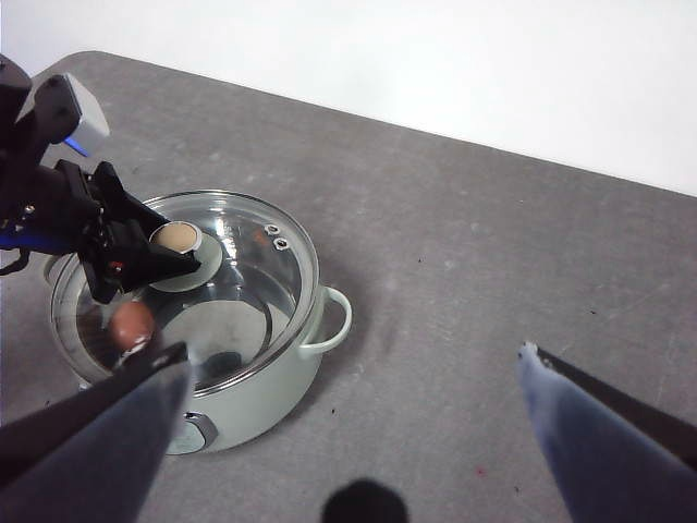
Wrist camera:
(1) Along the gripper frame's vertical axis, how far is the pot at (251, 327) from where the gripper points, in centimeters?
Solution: 19.1 centimeters down
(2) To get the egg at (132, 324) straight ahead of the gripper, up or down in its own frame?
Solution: down
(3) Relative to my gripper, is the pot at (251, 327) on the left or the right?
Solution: left
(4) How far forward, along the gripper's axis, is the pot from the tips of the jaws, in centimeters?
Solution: approximately 35.9 centimeters
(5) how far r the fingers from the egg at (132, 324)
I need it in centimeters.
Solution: approximately 43.7 centimeters
